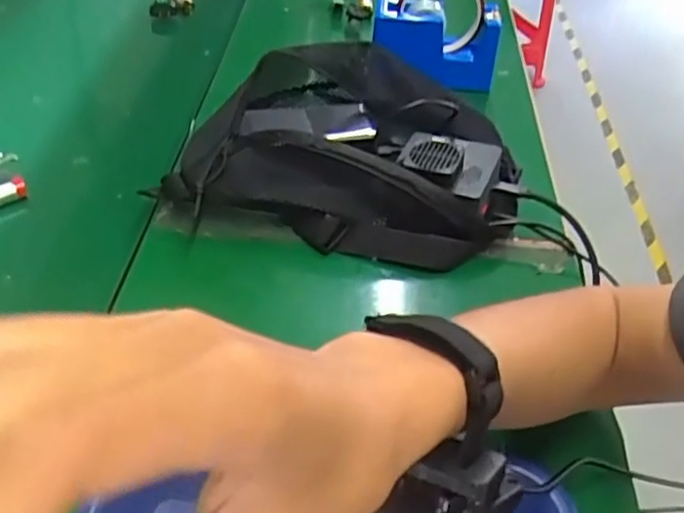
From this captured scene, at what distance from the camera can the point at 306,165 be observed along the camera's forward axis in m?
0.519

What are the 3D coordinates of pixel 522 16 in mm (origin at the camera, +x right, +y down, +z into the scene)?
(597, -798, 2202)

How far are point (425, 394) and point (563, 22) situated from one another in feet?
8.721

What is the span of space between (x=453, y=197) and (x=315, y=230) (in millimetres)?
110

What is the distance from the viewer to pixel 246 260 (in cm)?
52.2

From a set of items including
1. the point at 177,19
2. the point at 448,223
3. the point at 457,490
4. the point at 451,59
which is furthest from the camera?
the point at 177,19

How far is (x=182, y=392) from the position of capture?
0.459ft

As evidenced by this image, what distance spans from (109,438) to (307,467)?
0.174ft

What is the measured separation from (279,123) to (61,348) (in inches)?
17.40

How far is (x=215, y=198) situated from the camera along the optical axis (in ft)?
1.739

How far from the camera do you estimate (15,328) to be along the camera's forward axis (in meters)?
0.157

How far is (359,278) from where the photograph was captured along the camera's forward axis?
1.671 feet

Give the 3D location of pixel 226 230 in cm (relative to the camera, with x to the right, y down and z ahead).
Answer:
(-9.2, -2.1, 53.2)

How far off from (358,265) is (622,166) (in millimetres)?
1638

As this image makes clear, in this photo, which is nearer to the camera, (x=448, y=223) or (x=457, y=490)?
(x=457, y=490)

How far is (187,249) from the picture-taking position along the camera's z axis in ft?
1.729

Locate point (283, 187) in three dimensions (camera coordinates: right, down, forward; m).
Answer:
(-0.047, -0.055, 0.532)

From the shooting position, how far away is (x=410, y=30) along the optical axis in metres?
0.691

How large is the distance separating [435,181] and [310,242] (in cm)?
10.8

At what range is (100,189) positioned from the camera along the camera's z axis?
564mm

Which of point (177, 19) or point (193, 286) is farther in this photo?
point (177, 19)

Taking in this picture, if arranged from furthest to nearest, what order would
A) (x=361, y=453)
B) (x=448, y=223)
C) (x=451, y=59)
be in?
1. (x=451, y=59)
2. (x=448, y=223)
3. (x=361, y=453)

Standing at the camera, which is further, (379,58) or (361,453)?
(379,58)
